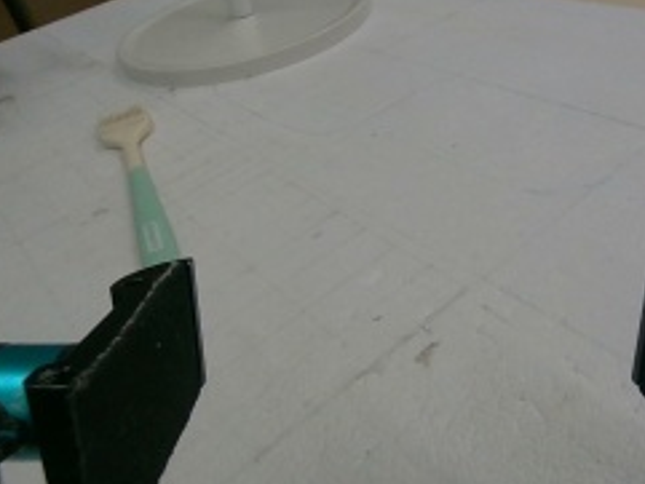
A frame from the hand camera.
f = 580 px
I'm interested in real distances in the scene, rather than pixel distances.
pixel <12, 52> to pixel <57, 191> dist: 338 millimetres
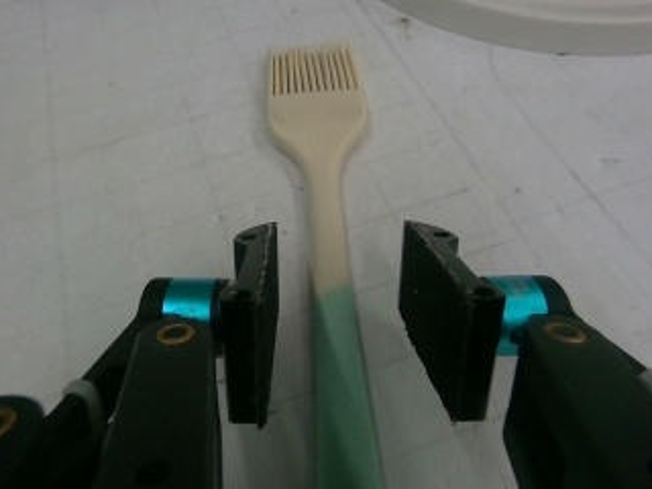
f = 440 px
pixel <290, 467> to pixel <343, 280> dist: 45 millimetres
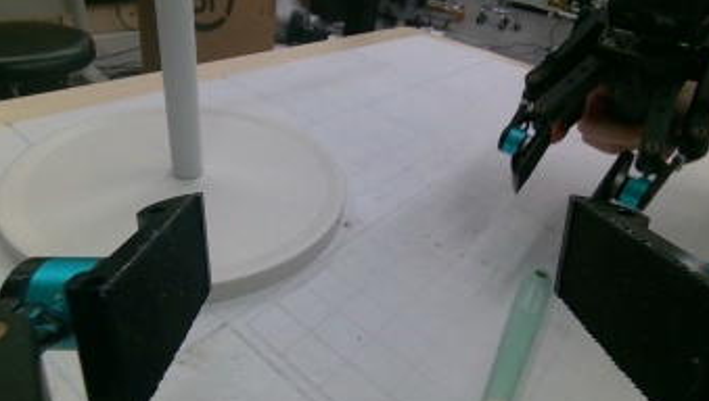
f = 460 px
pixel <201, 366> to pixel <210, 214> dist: 96 millimetres
